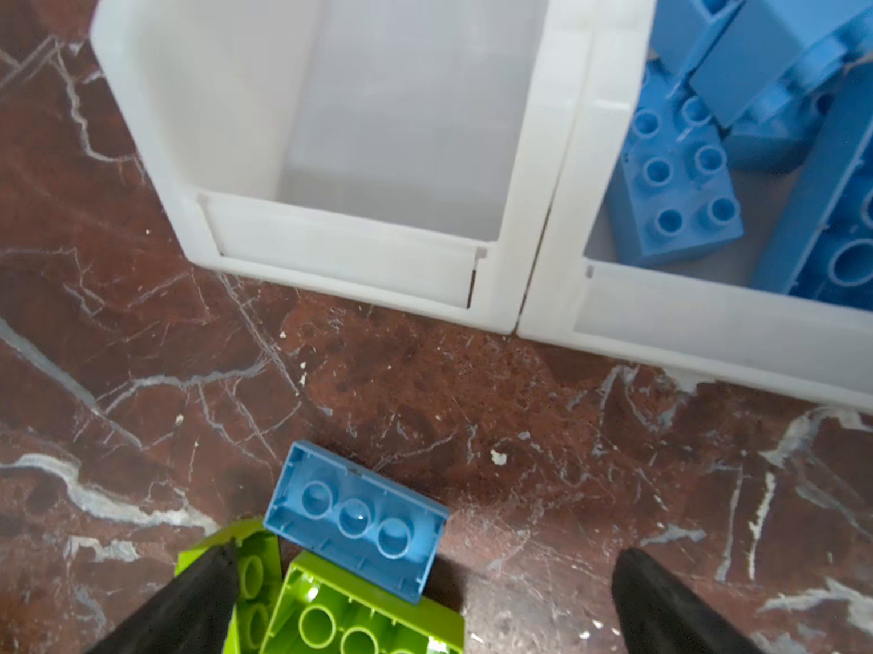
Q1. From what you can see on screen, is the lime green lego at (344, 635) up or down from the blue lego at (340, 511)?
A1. down

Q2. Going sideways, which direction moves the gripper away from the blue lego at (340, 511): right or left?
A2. right

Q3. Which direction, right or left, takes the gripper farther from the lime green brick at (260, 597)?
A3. right

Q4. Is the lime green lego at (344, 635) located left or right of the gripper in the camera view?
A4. left

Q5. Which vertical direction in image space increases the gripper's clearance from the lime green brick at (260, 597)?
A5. up

